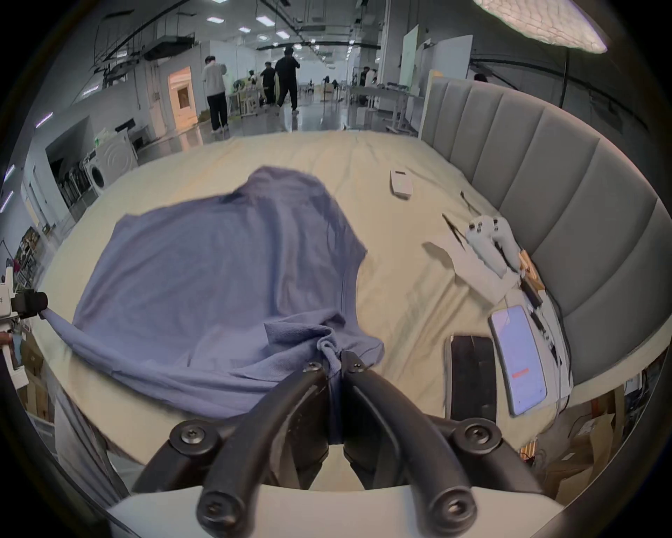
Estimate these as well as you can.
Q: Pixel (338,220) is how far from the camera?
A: Close to 34.1 cm.
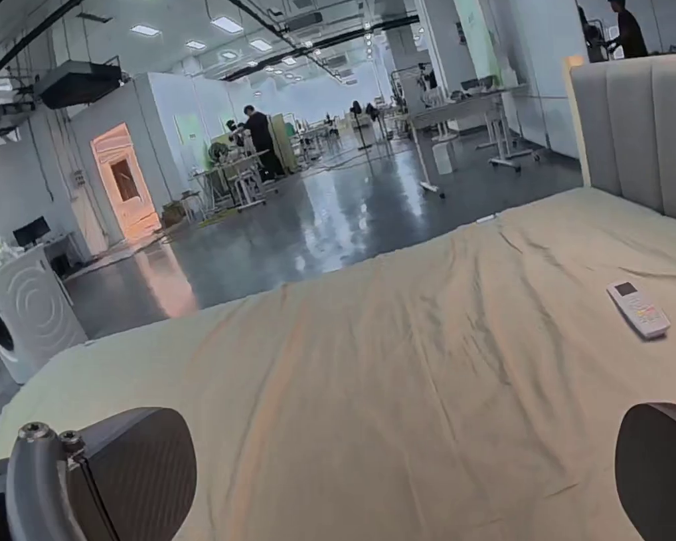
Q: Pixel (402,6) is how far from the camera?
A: Close to 587.2 cm.
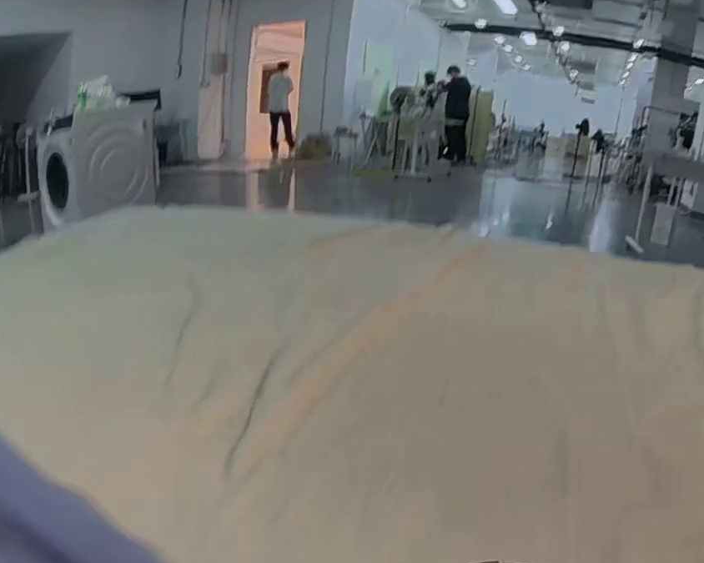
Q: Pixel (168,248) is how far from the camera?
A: Close to 90.1 cm.
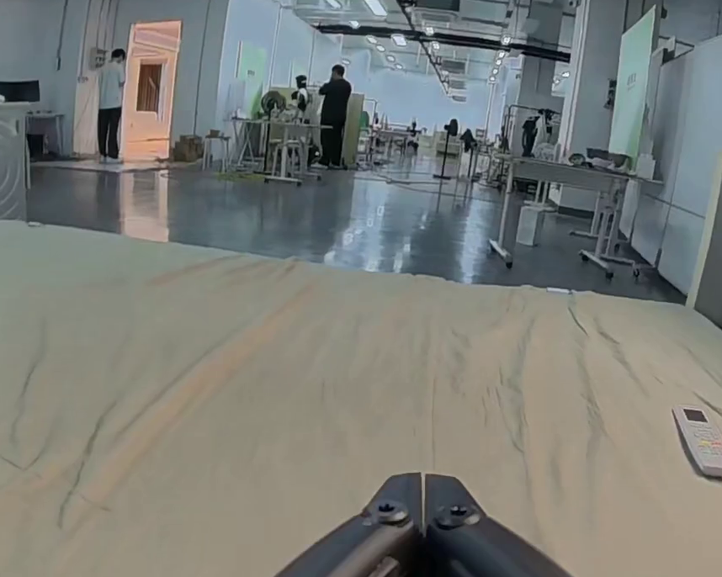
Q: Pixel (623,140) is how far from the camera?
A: Close to 352.8 cm.
